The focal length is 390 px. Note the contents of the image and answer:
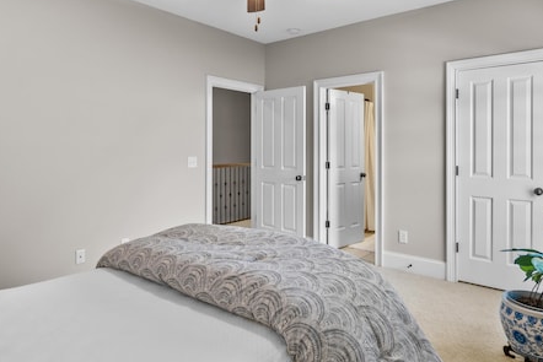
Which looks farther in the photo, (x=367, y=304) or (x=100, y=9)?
(x=100, y=9)

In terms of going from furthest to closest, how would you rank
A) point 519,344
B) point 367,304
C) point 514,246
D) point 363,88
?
point 363,88 → point 514,246 → point 519,344 → point 367,304

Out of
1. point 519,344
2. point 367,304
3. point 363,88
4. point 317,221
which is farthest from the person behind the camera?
point 363,88

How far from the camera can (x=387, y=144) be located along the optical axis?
400 cm

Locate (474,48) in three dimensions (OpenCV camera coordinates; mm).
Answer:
(1836, -1197, 3404)

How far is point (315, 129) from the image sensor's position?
4.56 meters

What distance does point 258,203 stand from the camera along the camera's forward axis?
504 centimetres

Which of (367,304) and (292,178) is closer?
(367,304)

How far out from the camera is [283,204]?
15.8 ft

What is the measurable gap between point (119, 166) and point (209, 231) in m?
1.74

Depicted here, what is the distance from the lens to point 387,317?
1.57 meters

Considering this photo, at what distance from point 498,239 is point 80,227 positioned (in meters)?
3.59

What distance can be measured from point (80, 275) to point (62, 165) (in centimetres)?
158

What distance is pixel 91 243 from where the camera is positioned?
3.47 meters

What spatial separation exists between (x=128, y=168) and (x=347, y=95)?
107 inches

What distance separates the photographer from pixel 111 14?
11.4ft

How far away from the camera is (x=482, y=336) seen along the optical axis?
2.66 metres

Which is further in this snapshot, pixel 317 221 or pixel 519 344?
pixel 317 221

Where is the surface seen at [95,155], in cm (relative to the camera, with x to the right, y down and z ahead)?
(-152, -23, 346)

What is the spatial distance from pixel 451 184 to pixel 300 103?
190 centimetres

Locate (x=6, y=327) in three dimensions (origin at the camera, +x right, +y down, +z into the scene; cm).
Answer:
(-93, 51, 147)

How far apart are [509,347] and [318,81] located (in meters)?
3.14

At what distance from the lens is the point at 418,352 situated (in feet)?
5.25
